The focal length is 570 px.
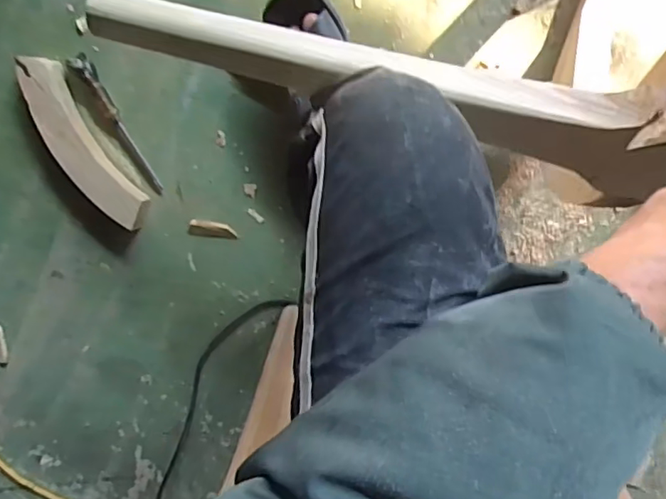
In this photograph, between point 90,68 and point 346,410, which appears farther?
point 90,68

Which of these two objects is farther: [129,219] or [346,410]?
[129,219]

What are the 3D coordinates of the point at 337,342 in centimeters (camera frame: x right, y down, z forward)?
(0.3, 5.0, 30.3)

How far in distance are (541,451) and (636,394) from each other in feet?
0.17

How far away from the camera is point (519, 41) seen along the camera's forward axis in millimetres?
787

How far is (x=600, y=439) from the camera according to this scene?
0.22 m

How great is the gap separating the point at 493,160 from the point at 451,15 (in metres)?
0.21

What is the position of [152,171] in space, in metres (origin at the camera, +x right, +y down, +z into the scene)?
(-0.263, -0.114, 0.853)

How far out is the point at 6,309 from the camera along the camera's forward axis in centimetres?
91.6

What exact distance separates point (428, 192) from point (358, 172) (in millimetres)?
39

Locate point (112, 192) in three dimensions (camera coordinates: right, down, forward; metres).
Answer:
(-0.320, -0.083, 0.849)

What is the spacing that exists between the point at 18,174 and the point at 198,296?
350mm

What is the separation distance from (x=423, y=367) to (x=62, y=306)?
0.81 metres

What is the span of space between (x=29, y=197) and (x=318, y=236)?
0.78m

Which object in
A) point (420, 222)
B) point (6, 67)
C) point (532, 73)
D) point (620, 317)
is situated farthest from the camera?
point (6, 67)

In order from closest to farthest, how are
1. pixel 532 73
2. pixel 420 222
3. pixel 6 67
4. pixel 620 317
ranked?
pixel 620 317 < pixel 420 222 < pixel 532 73 < pixel 6 67

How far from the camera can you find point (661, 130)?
1.185 ft

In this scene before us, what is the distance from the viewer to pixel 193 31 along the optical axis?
41.8 centimetres

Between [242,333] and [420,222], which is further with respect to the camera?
[242,333]

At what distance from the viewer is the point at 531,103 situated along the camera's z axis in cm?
40.3

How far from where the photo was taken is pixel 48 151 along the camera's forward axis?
0.83 metres

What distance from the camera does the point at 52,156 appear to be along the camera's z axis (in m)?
0.83

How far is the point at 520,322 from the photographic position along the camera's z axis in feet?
0.76
